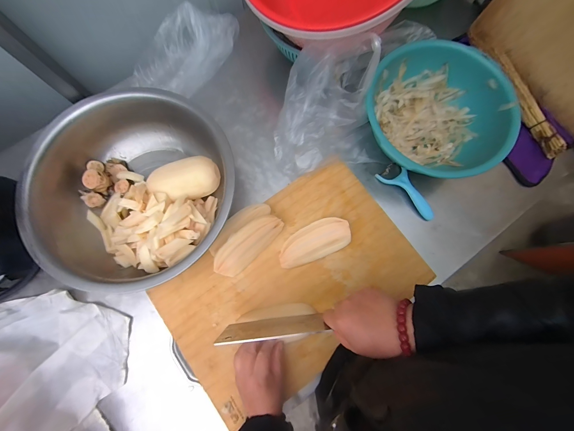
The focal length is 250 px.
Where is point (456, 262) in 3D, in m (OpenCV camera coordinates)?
(0.342, 0.094, 0.503)

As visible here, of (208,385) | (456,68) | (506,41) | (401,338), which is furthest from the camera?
(506,41)

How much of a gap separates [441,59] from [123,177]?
71.1 cm

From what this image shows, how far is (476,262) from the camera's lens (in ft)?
4.090

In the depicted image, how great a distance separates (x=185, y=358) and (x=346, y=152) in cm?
51.2

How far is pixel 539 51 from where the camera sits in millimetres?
550

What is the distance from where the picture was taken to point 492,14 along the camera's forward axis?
22.62 inches

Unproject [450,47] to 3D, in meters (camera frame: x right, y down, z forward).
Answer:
(0.332, -0.340, 0.504)

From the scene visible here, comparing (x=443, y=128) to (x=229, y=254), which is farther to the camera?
(x=443, y=128)

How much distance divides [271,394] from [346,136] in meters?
0.486

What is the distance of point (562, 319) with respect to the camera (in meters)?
0.230

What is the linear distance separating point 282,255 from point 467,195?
1.401 ft

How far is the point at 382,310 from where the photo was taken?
1.025 feet

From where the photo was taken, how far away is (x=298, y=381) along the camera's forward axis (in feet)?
1.445

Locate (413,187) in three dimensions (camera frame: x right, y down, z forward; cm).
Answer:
(26.4, -5.7, 51.9)

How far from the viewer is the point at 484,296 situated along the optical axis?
10.57 inches

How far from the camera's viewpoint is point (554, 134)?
528 mm

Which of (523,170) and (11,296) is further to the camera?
(523,170)

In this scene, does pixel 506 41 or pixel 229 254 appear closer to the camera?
pixel 229 254

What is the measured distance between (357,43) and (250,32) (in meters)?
0.357

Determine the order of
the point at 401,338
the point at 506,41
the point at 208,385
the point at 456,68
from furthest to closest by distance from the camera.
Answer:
the point at 506,41
the point at 456,68
the point at 208,385
the point at 401,338

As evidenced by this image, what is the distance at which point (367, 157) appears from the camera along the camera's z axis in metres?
0.526

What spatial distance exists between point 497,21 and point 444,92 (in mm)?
220
